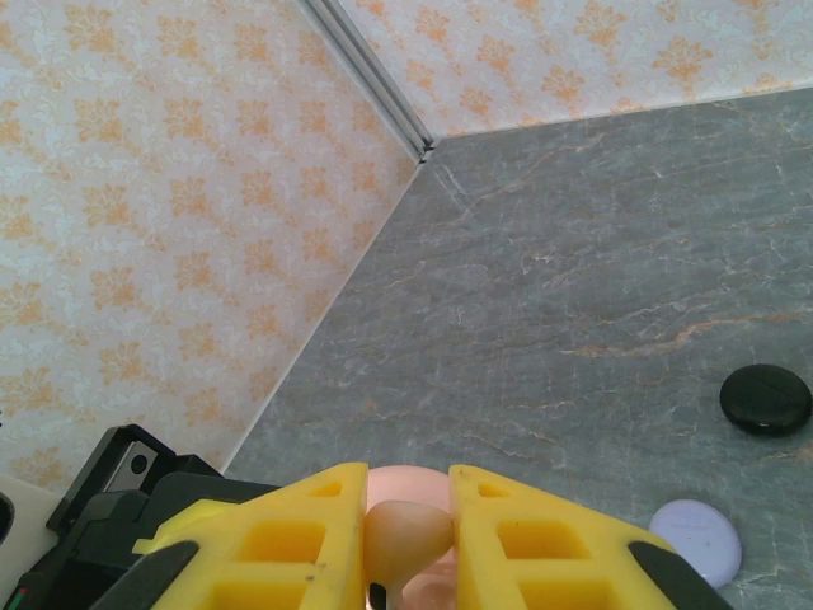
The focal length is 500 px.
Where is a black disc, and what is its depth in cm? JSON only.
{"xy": [766, 400], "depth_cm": 31.3}
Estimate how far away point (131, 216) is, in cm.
59.4
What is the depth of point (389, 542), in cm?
8.5
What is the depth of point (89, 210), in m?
0.564
